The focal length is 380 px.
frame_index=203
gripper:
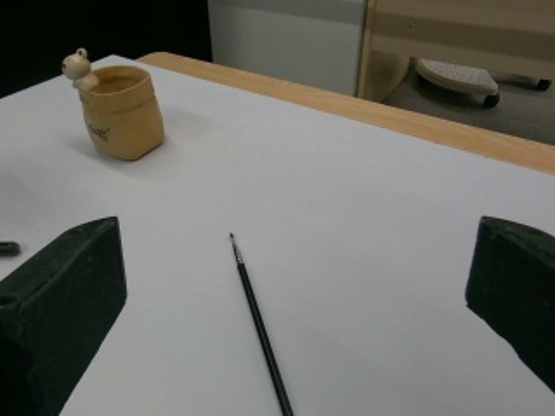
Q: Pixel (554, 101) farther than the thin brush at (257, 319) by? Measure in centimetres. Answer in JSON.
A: {"value_cm": 150}
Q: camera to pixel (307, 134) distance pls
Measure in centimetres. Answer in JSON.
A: {"value_cm": 43}
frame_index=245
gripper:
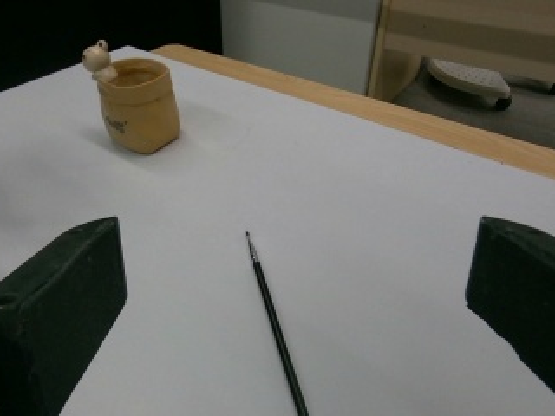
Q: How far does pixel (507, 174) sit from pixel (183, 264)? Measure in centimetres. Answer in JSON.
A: {"value_cm": 32}
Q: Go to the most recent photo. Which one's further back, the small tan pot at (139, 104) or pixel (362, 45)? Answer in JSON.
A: {"value": "pixel (362, 45)"}
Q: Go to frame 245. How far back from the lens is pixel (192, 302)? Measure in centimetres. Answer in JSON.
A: {"value_cm": 26}
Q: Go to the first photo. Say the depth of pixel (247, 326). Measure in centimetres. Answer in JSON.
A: {"value_cm": 25}
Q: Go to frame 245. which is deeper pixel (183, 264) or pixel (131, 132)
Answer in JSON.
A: {"value": "pixel (131, 132)"}
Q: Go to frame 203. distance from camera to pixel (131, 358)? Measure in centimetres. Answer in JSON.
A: {"value_cm": 23}
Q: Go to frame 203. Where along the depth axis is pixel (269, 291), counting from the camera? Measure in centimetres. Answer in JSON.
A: {"value_cm": 27}
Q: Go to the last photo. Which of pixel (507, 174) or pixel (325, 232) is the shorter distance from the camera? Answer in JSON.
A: {"value": "pixel (325, 232)"}
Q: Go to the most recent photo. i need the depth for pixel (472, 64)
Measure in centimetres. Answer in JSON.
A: {"value_cm": 132}
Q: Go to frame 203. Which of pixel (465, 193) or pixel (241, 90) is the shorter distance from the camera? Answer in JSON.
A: {"value": "pixel (465, 193)"}
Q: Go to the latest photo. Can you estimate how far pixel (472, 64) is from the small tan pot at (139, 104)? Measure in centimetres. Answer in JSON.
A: {"value_cm": 131}
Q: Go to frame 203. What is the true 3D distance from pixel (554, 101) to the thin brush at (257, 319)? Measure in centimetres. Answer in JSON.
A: {"value_cm": 204}
